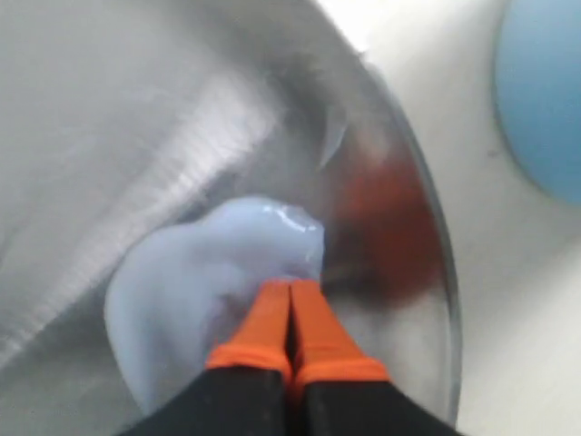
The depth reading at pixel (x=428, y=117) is 5 inches.
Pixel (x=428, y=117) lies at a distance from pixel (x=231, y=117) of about 2 inches.
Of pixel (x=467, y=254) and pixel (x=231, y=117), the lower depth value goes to pixel (x=231, y=117).
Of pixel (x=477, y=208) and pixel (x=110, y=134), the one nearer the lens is pixel (x=110, y=134).
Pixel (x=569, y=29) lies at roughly 4 inches from the camera.
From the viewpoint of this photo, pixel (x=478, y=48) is 5 inches away.
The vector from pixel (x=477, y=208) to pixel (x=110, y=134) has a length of 4 inches.
